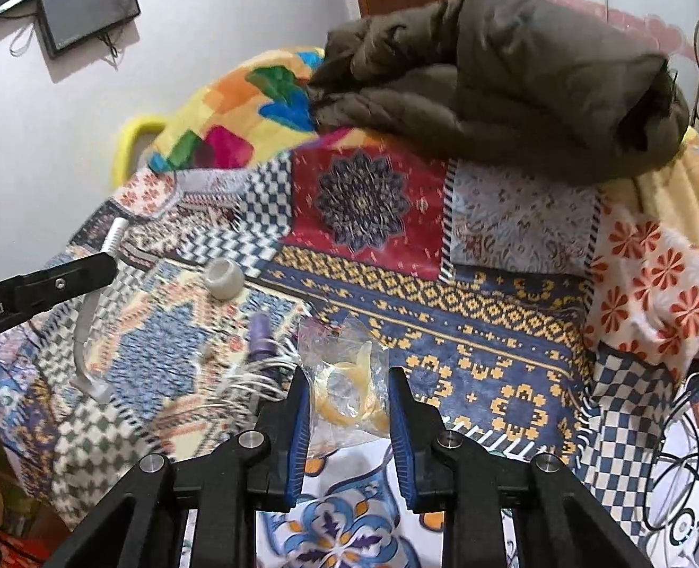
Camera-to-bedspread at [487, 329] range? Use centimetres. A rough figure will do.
23cm
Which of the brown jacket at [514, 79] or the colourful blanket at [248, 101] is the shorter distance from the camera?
the brown jacket
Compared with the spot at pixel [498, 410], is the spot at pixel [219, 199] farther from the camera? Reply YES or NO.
YES
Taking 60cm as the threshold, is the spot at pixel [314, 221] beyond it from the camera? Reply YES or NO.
NO
